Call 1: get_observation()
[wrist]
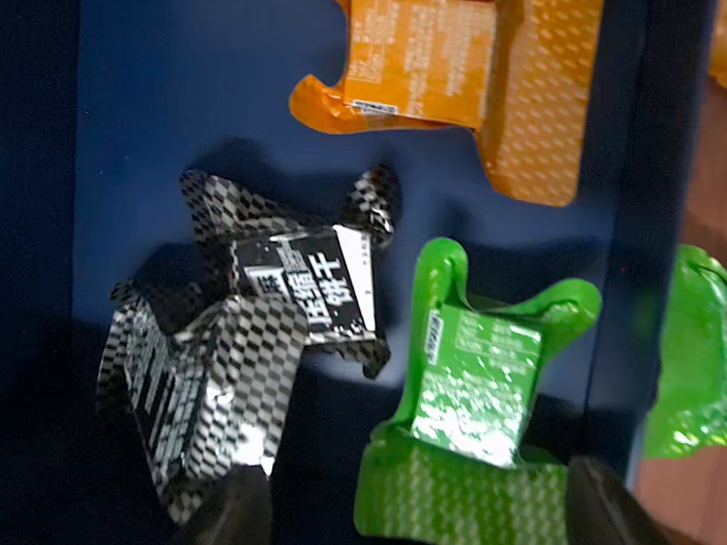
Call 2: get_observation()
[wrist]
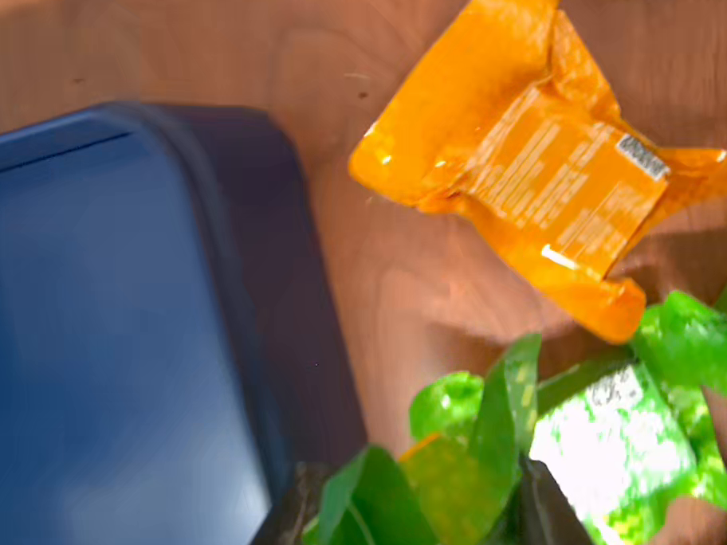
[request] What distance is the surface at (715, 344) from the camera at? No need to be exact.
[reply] 13 cm
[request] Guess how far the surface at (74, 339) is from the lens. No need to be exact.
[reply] 21 cm
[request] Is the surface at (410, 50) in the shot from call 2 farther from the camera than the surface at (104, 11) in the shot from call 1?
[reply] No
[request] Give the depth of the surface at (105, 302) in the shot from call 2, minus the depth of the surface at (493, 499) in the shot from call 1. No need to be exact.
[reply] 4 cm
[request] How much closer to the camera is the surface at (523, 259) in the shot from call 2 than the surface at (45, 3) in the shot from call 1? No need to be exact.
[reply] 3 cm
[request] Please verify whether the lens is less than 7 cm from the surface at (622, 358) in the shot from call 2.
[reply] No
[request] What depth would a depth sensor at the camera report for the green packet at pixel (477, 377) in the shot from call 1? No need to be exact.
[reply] 16 cm
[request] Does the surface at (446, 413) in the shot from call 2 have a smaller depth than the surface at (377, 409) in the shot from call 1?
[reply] Yes
